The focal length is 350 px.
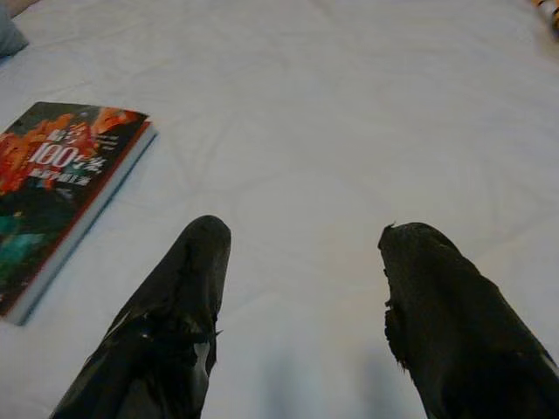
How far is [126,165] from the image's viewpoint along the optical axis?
29.9 cm

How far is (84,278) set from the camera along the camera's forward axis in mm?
241

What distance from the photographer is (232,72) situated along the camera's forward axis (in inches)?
15.09

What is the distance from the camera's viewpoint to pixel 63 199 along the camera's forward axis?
276 millimetres

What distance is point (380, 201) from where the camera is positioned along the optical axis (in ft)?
0.883

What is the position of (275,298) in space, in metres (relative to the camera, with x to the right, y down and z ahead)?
(-0.003, 0.059, 0.227)

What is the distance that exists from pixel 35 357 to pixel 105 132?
19.0cm

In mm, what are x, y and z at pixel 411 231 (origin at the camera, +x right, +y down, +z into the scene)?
(34, 6, 90)

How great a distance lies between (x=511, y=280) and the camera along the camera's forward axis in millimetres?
227

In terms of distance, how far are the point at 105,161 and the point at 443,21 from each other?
0.416 meters

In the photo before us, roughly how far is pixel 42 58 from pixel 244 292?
0.399 m

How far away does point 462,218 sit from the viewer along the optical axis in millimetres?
256

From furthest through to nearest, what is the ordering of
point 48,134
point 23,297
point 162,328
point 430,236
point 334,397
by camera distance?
point 48,134, point 23,297, point 334,397, point 430,236, point 162,328

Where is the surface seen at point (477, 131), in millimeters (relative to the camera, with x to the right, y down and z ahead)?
(176, -67, 310)

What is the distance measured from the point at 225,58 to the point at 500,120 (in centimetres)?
29.1

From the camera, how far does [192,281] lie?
0.072 metres

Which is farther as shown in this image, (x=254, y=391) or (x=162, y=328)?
(x=254, y=391)

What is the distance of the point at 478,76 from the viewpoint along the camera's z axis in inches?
14.08

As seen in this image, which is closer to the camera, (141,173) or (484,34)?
(141,173)

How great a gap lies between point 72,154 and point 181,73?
150 mm

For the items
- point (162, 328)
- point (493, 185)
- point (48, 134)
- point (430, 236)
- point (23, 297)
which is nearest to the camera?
point (162, 328)

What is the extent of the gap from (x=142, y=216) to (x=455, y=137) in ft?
0.888

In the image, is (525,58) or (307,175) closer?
(307,175)
